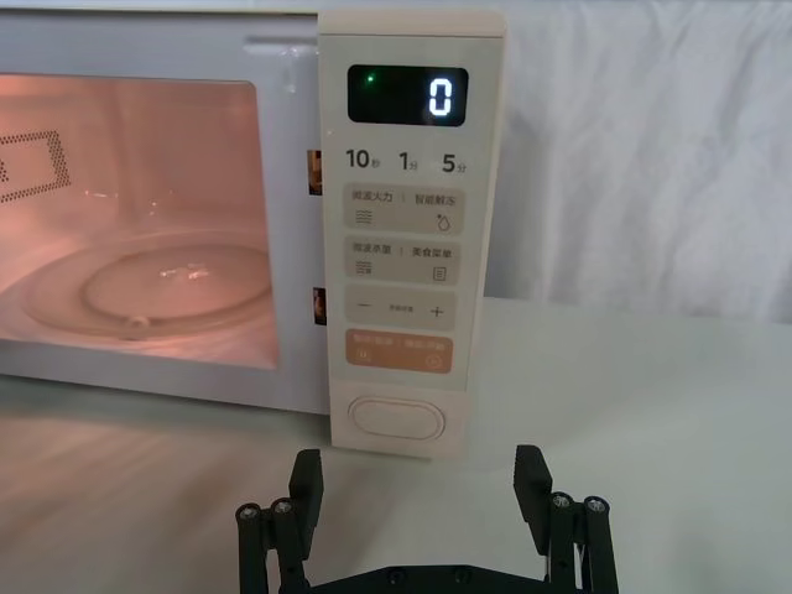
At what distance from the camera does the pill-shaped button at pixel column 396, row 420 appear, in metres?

0.288 metres

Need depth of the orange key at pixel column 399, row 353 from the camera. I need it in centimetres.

26.8 centimetres

